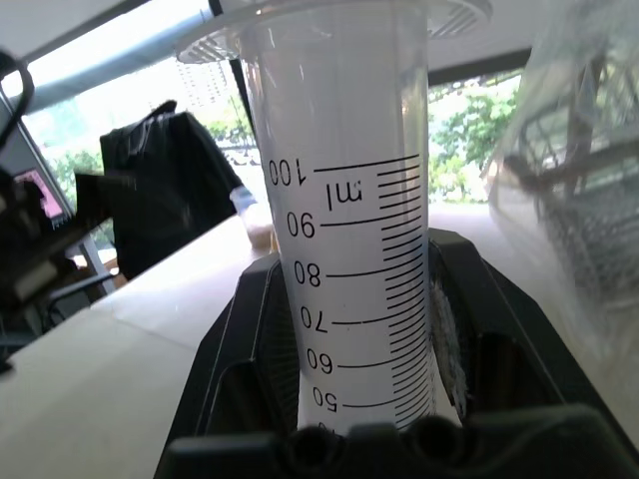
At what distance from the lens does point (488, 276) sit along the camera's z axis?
70 mm

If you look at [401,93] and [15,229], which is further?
[15,229]

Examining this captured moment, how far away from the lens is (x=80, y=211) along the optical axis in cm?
19.5

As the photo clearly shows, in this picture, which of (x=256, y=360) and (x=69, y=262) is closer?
(x=256, y=360)

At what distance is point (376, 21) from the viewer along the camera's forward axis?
0.067 meters

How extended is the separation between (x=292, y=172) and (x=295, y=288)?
2.5 centimetres

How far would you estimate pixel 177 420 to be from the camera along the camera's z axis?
2.40 inches

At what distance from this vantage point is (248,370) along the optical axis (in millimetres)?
63

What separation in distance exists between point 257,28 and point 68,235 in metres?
0.173

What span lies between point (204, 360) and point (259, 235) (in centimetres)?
66.7

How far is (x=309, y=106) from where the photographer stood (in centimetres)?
7.0

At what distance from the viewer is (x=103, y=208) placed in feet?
0.609

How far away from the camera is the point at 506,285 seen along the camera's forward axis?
0.225 ft

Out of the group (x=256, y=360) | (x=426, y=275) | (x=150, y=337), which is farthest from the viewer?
(x=150, y=337)

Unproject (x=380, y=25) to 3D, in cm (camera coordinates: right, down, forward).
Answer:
(1.1, -3.7, 6.7)

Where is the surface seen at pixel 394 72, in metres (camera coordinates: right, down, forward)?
(0.014, -0.030, 0.070)

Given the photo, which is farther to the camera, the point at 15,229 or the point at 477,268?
the point at 15,229

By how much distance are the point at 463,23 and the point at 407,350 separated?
0.071 metres

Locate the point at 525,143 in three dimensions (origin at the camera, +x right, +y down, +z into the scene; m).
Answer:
(0.160, -0.073, 0.295)

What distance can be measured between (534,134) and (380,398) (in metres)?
0.277

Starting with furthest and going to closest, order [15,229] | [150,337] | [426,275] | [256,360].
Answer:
1. [150,337]
2. [15,229]
3. [426,275]
4. [256,360]

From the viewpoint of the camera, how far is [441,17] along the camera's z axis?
0.248 feet
